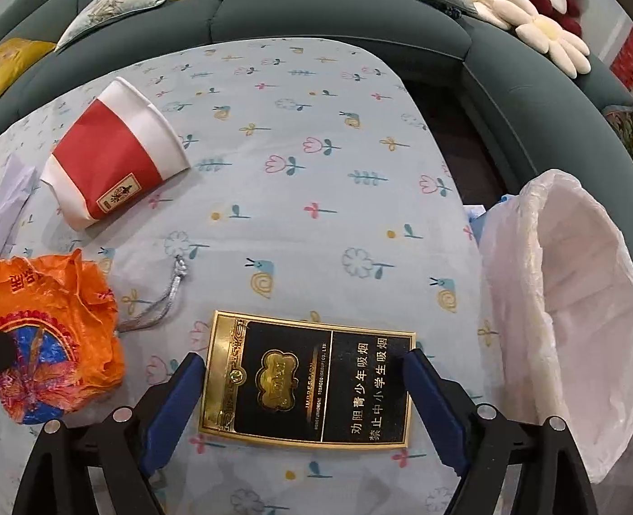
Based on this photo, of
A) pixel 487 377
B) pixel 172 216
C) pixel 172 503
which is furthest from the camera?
pixel 172 216

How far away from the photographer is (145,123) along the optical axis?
12.8 cm

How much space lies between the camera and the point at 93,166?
119 mm

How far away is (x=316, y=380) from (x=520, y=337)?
11.0 centimetres

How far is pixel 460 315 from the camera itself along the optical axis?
135 millimetres

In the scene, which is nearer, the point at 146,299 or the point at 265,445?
the point at 265,445

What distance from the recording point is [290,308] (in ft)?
0.429

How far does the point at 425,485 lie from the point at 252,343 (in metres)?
0.113

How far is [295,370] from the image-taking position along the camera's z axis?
4.36 inches

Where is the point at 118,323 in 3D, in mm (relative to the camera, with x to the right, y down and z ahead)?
(-105, 33, 119)

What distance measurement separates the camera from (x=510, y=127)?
465mm

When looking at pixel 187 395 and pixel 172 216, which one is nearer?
pixel 187 395

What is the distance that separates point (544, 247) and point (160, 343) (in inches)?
9.02

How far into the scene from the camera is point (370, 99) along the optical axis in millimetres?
205

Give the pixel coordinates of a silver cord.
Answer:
(159, 304)

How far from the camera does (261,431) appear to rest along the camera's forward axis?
10.1cm

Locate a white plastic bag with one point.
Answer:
[575, 307]

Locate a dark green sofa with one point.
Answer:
(326, 13)

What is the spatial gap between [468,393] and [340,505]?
86 millimetres

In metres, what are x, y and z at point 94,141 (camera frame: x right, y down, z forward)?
(-0.131, -0.074, 0.119)
